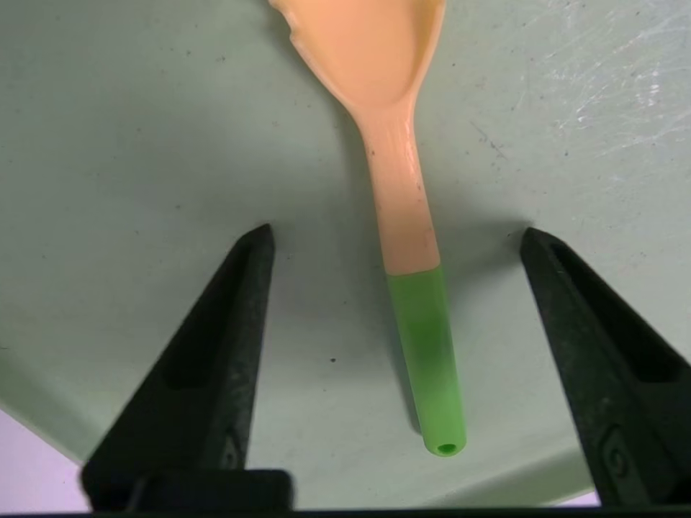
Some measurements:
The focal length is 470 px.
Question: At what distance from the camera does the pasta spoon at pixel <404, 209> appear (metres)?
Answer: 0.107 metres

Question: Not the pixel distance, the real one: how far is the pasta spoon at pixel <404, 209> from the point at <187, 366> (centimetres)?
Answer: 5.7 centimetres

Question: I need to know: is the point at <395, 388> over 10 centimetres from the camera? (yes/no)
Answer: yes

